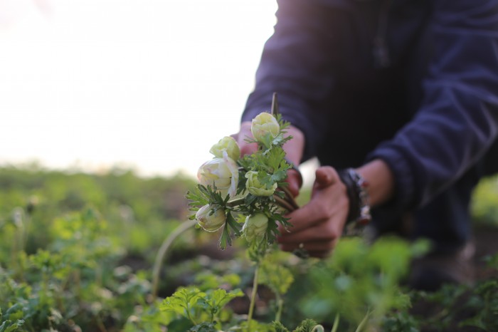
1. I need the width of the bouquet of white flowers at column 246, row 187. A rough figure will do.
Measured across, the bouquet of white flowers at column 246, row 187 comes to 119 millimetres.
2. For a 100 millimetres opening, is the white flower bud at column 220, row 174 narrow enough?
yes
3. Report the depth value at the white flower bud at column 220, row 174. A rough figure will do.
The white flower bud at column 220, row 174 sits 807 millimetres from the camera.
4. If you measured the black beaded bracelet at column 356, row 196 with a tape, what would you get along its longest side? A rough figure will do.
The length of the black beaded bracelet at column 356, row 196 is about 87 millimetres.
